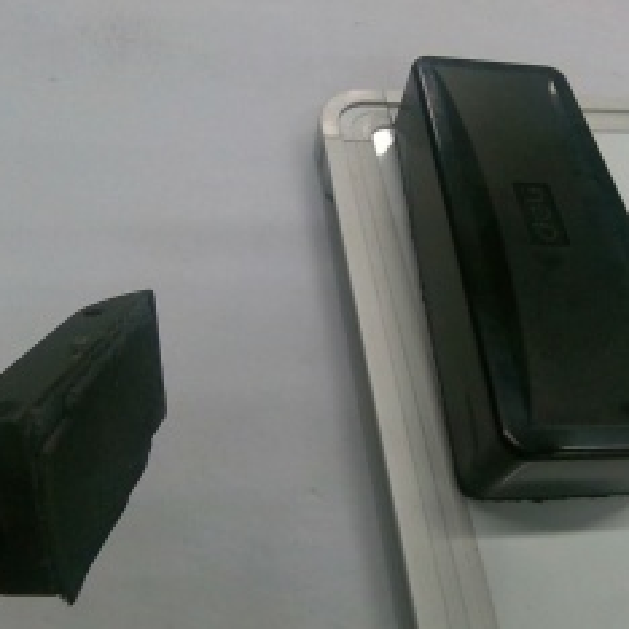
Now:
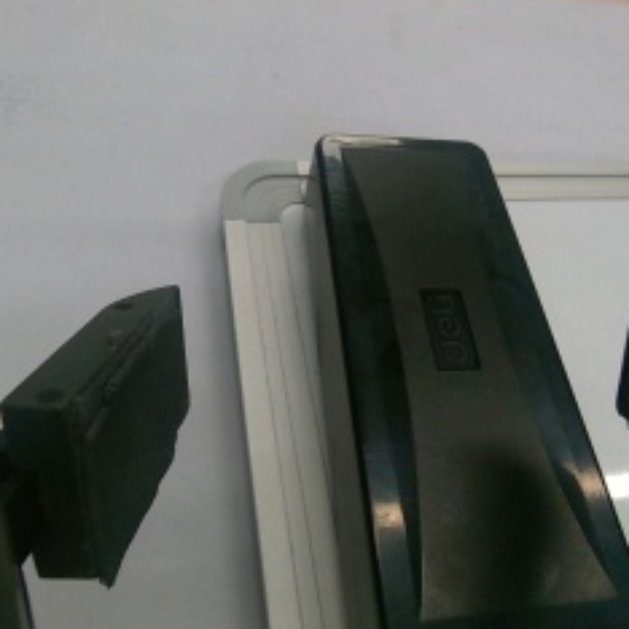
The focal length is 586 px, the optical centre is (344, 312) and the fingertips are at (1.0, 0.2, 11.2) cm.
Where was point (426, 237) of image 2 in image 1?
[516, 142]
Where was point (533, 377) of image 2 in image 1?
[617, 255]
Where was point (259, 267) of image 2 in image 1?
[358, 179]
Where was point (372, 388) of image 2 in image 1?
[478, 259]
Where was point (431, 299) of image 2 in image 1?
[523, 190]
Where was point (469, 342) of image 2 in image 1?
[558, 225]
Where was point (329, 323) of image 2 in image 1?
[430, 214]
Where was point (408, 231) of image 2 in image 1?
[500, 135]
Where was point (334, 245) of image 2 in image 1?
[435, 145]
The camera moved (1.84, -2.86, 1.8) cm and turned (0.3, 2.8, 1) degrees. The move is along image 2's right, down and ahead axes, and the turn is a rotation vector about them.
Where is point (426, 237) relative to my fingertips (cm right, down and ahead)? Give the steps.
In image 1: (516, 142)
Lens distortion: small
With the camera's turn undone = (516, 142) rotated by (-0.3, -2.8, -1) degrees = (482, 145)
Disparity in y = 145 − 237 = -92 px
Pixels from centre = 145 − 312 = -167 px
Depth = (focal length × move down − pixels from centre × move ahead) ÷ disparity = (586 × (-2.86) − (-167) × 1.8) ÷ (-92) = (-1675.96 − (-300.6)) ÷ (-92) = -1375.36 ÷ (-92) = 14.9 cm
Right of the camera = (x − centre x) × depth ÷ focal length = (426 − 344) × 14.9 ÷ 586 = 2.1 cm
Down from the camera = (y − centre y) × depth ÷ focal length = (237 − 312) × 14.9 ÷ 586 = -1.9 cm
Offset = (right, down, depth) − fingertips = (2.1, -1.9, 14.9) − (1.0, 0.2, 11.2) = (1.1, -2.1, 3.7) cm
Between the fingers? no
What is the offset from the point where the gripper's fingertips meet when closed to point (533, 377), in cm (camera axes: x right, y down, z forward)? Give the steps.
In image 1: (617, 255)
Lens distortion: small
With the camera's turn undone = (617, 255) rotated by (-0.3, -2.8, -1) degrees = (582, 255)
Disparity in y = 255 − 377 = -122 px
Pixels from centre = 255 − 312 = -57 px
Depth = (focal length × move down − pixels from centre × move ahead) ÷ disparity = (586 × (-2.86) − (-57) × 1.8) ÷ (-122) = (-1675.96 − (-102.6)) ÷ (-122) = -1573.36 ÷ (-122) = 12.9 cm
Right of the camera = (x − centre x) × depth ÷ focal length = (533 − 344) × 12.9 ÷ 586 = 4.2 cm
Down from the camera = (y − centre y) × depth ÷ focal length = (377 − 312) × 12.9 ÷ 586 = 1.4 cm
Offset = (right, down, depth) − fingertips = (4.2, 1.4, 12.9) − (1.0, 0.2, 11.2) = (3.2, 1.2, 1.7) cm
Between the fingers? maybe
